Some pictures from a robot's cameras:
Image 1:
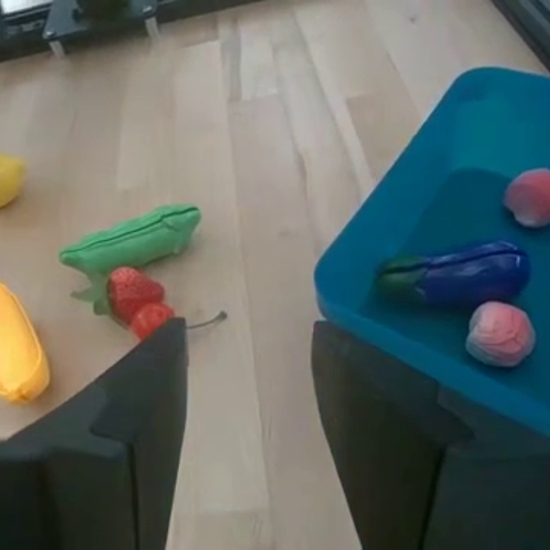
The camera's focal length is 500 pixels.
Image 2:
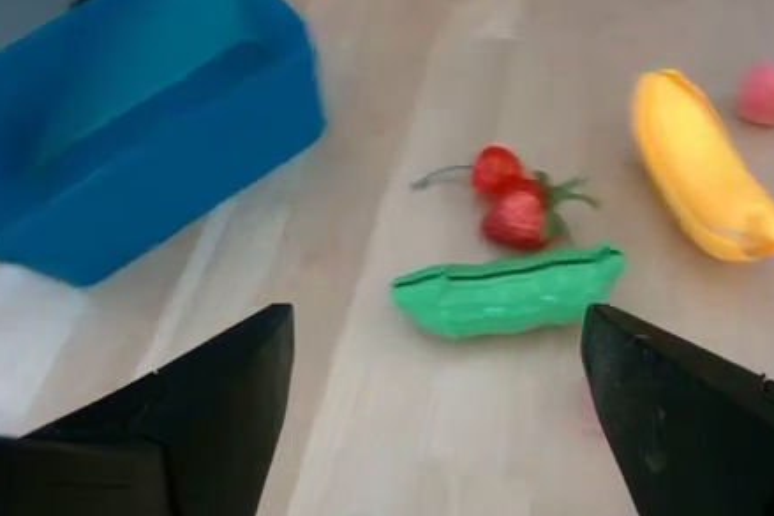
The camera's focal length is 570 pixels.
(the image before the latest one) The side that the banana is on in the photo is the left.
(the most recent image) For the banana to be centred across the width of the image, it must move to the left.
